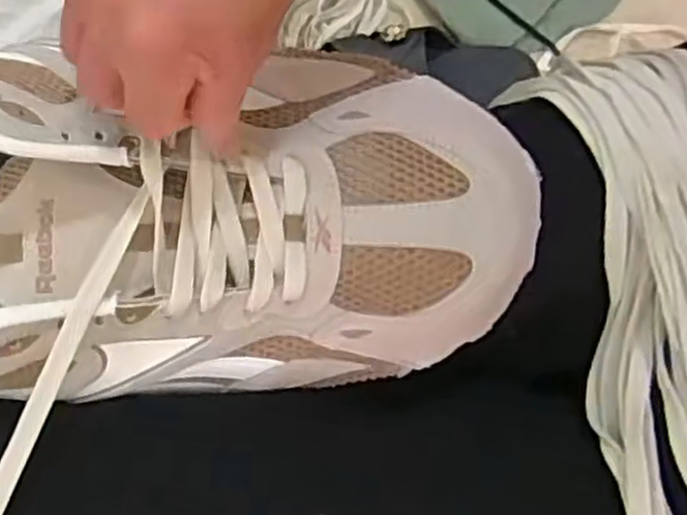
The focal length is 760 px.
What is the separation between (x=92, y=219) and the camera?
28.3 cm

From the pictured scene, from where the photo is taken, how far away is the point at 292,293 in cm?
28.8

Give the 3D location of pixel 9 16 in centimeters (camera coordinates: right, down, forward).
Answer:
(-30.1, -22.0, 63.2)

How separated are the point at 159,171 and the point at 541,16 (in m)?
0.576

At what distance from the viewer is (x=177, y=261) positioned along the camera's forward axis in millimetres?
274

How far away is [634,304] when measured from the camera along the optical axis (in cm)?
35.0

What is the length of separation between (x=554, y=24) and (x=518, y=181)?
49.8 cm

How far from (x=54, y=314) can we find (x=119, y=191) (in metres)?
0.060

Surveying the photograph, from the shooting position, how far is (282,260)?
287 millimetres

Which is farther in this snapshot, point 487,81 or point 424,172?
point 487,81

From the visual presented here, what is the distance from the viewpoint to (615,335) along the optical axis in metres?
0.354

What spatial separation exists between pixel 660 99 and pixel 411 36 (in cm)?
32.6

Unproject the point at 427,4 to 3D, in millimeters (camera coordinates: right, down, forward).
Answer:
(76, -241, 737)

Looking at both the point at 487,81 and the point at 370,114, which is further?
the point at 487,81

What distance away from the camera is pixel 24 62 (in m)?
0.286

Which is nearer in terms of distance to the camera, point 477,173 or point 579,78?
point 477,173

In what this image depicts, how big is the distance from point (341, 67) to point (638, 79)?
129 millimetres

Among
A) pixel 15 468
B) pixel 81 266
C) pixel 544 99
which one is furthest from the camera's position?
pixel 544 99

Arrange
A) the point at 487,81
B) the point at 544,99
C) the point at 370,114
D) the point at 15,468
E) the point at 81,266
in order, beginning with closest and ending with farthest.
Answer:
1. the point at 15,468
2. the point at 81,266
3. the point at 370,114
4. the point at 544,99
5. the point at 487,81

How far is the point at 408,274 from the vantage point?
297 mm

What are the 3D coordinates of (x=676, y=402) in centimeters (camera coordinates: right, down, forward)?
(12.6, 5.6, 33.3)

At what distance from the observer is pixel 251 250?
288 mm

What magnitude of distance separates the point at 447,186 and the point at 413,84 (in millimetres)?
50
